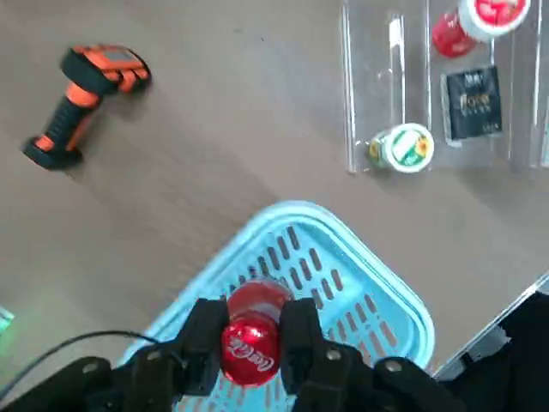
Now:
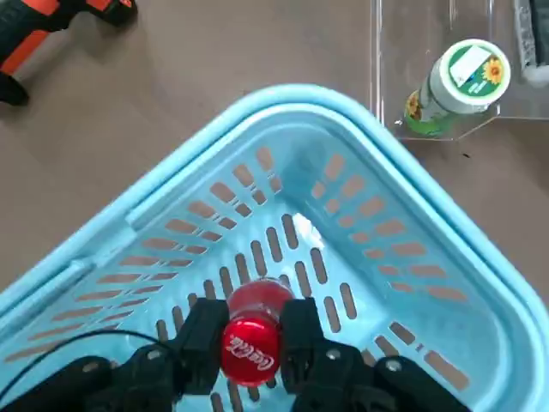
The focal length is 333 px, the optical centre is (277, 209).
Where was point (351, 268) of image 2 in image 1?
[338, 259]
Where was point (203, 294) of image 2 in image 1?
[239, 285]
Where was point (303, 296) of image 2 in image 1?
[306, 280]
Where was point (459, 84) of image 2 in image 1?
[398, 159]
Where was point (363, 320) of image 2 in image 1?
[347, 291]
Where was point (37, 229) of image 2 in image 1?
[115, 253]
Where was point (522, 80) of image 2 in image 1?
[446, 142]
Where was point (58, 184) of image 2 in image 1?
[122, 220]
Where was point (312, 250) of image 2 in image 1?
[310, 249]
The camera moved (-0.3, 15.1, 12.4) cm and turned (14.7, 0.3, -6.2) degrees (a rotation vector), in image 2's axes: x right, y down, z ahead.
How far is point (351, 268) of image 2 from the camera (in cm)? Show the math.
Match in image 1: (338, 259)
Lens distortion: small
Corrected for the turn = (338, 259) rotated by (-14.7, -0.3, 6.2) degrees = (330, 359)
Shift in y = 359 − 268 = 91 px
Pixels from centre = 359 − 209 = 150 px
Depth = (focal length × move down − pixels from centre × move ahead) ÷ shift = (333 × 15.1 − 150 × 12.4) ÷ 91 = (5028.3 − 1860) ÷ 91 = 3168.3 ÷ 91 = 34.8 cm
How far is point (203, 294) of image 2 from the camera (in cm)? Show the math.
Match in image 1: (239, 285)
Lens distortion: small
Corrected for the turn = (239, 285) rotated by (-14.7, -0.3, 6.2) degrees = (220, 377)
Shift in y = 377 − 294 = 83 px
Pixels from centre = 377 − 209 = 168 px
Depth = (focal length × move down − pixels from centre × move ahead) ÷ shift = (333 × 15.1 − 168 × 12.4) ÷ 83 = (5028.3 − 2083.2) ÷ 83 = 2945.1 ÷ 83 = 35.5 cm
